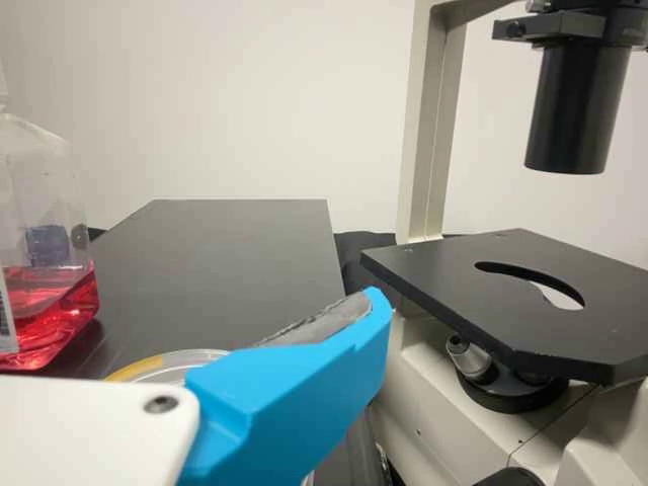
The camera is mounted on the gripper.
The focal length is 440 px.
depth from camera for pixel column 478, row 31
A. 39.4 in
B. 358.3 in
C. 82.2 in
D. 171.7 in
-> A
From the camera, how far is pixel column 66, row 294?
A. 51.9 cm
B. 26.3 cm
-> B
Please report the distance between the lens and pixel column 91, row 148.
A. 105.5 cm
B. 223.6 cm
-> A
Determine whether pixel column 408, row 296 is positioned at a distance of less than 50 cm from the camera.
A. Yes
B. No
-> A
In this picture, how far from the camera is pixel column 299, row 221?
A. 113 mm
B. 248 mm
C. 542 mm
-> C
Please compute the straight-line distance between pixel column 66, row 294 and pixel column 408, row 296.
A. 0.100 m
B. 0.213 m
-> B
